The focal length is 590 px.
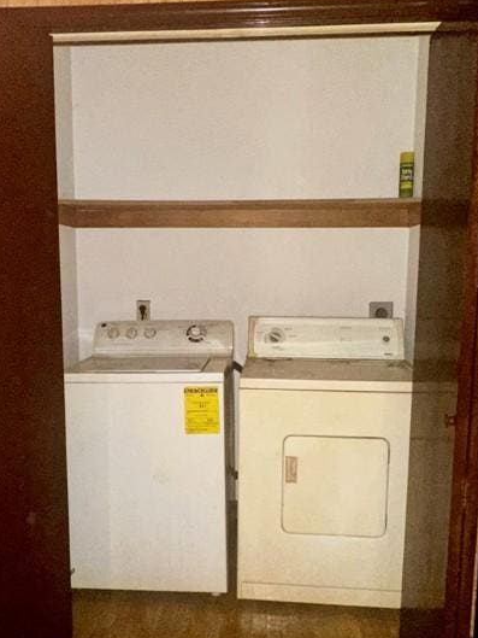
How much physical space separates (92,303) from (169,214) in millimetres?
618

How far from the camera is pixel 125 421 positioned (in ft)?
7.68

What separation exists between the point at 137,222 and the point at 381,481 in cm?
159

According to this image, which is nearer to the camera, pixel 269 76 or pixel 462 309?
pixel 462 309

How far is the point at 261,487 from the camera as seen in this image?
231cm

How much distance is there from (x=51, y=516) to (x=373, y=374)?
4.32 feet

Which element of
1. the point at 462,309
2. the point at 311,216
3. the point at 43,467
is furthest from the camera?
the point at 311,216

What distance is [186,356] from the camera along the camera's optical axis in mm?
2768

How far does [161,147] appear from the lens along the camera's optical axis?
115 inches

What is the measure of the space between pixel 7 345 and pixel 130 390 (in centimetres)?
61

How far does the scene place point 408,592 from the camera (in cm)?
206

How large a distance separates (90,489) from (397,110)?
2.19 meters

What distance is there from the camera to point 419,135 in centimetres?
268

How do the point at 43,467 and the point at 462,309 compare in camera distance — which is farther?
the point at 43,467

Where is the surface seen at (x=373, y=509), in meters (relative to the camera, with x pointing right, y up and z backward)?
(0.52, -0.74, -2.28)

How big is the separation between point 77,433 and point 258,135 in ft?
5.34

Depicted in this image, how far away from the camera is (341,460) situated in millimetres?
2276

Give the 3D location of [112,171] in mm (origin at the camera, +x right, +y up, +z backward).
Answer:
(-627, 726, -2951)

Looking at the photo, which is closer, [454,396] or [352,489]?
[454,396]

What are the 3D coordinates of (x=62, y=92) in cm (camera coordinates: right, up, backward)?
(-83, 106, -280)

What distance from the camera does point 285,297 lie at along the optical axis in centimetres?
298

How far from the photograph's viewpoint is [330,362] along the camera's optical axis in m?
2.62

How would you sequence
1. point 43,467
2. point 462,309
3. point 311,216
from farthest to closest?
point 311,216, point 43,467, point 462,309
